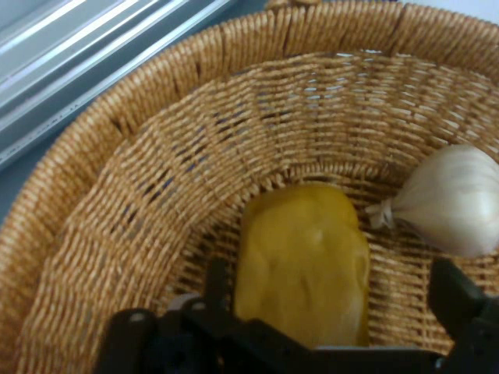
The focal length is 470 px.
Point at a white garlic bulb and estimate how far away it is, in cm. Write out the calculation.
Pixel: (452, 199)
Edges: (431, 153), (431, 245)
Apparent size = 245 − 153 = 92 px
Actual size ≈ 4.1 cm
Depth = focal length × actual size / apparent size = 470 × 4.1 / 92 = 20.9 cm
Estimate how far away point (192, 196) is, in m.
0.227
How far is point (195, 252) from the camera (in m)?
0.225
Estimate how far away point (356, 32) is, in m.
0.205
